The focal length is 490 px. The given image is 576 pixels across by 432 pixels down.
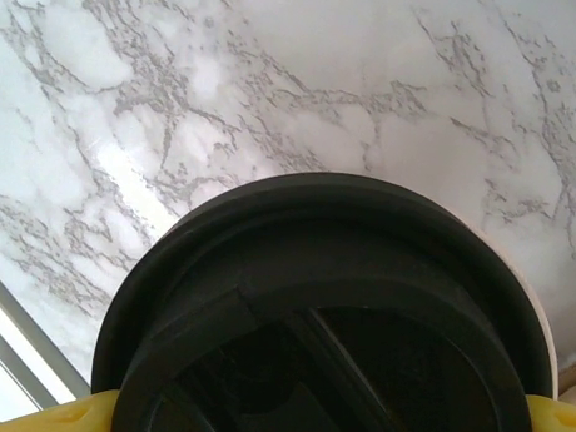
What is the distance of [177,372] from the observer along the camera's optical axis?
7.3cm

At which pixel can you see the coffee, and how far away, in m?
[324,363], 0.078 m

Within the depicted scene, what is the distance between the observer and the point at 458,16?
18.7 centimetres

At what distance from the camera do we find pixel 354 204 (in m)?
0.083

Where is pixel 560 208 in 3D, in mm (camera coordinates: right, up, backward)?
(112, 3, -195)

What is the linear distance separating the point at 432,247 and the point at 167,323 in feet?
0.150

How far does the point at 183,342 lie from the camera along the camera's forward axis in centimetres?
7.2

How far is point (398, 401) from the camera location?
0.265 ft

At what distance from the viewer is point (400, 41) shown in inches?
7.50

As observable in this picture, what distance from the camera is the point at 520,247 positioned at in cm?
19.9

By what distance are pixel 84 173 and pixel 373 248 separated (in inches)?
6.56

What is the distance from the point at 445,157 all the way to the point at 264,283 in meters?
0.146

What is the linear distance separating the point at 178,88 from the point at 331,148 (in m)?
0.066

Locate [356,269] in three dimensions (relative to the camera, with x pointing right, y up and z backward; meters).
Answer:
(0.010, -0.008, -0.071)

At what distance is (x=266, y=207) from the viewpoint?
84mm

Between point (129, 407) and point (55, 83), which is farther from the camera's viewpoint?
point (55, 83)
